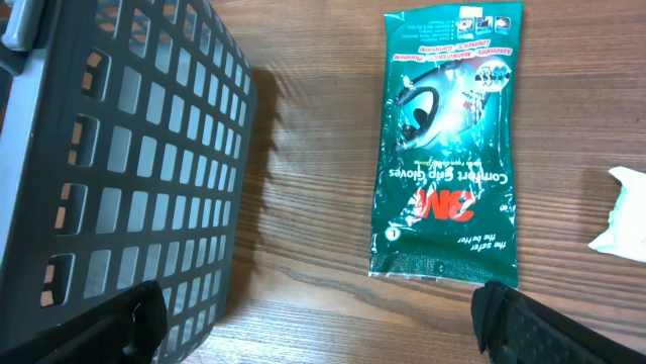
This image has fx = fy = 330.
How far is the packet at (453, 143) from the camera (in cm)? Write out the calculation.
True size ≈ 12.8 cm
Endpoints: (380, 143), (509, 144)
Size in the image = √((509 - 380)² + (144 - 143)²) = 129 px
Distance = focal length · true size / size in the image = 330 · 12.8 / 129 = 32.7 cm
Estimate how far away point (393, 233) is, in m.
0.343
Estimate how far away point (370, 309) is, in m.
0.353
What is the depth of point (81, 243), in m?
0.170
